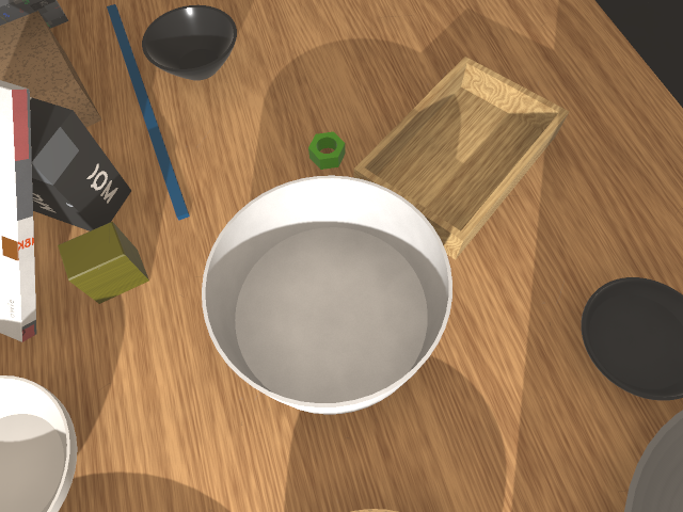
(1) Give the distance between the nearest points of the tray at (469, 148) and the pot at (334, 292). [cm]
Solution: 1.8
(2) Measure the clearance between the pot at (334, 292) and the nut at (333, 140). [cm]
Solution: 5.4
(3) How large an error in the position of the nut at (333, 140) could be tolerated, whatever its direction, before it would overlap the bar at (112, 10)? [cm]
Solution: 10.5
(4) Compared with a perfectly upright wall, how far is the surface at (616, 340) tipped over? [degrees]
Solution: 90
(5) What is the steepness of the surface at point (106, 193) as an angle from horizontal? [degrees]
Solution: 90
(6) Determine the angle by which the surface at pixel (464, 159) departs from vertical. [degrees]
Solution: 90
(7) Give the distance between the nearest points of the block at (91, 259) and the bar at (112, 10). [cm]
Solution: 3.7
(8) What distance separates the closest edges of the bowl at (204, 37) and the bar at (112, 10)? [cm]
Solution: 2.4
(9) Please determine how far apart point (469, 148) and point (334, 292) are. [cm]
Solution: 16.6
